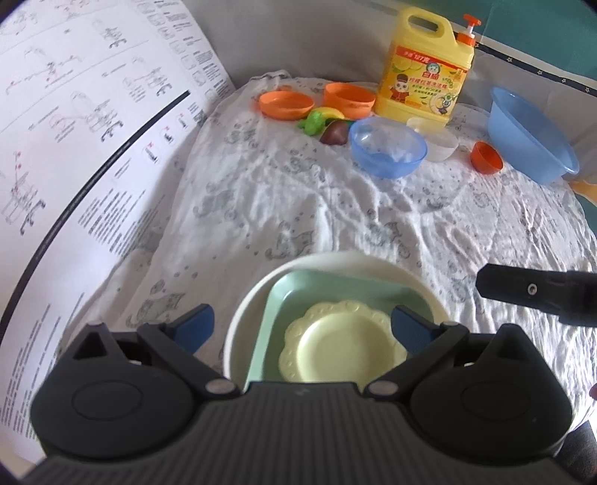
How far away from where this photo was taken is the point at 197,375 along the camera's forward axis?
64mm

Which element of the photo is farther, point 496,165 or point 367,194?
point 496,165

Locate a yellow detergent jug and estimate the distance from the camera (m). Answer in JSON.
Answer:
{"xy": [425, 75], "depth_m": 0.380}

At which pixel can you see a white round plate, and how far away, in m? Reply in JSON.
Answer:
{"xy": [238, 317], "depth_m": 0.199}

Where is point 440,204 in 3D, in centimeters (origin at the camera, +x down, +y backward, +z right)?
(-4.5, -32.4, 17.9)

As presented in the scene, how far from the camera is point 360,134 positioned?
0.35 meters

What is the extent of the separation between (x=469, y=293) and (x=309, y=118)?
0.31m

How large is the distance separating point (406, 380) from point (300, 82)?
22.65 inches

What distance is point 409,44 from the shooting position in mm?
347

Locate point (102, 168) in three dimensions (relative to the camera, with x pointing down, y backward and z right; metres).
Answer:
(-0.082, -0.255, -0.232)

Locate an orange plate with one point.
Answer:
[285,104]

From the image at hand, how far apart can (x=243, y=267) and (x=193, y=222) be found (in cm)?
8.0

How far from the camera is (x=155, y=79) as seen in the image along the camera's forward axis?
0.34m

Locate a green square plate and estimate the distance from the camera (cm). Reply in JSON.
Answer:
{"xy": [298, 291], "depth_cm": 23.0}

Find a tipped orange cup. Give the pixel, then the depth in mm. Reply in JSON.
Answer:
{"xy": [485, 157], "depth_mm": 407}

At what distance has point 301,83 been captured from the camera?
19.95 inches

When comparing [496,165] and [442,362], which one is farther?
[496,165]

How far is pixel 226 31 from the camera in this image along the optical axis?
0.49 metres

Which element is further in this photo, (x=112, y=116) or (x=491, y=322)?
(x=112, y=116)

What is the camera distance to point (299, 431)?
4.6 cm

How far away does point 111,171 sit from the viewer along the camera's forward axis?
265mm

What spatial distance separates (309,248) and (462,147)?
1.262 ft

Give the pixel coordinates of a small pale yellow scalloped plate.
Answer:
(343,347)
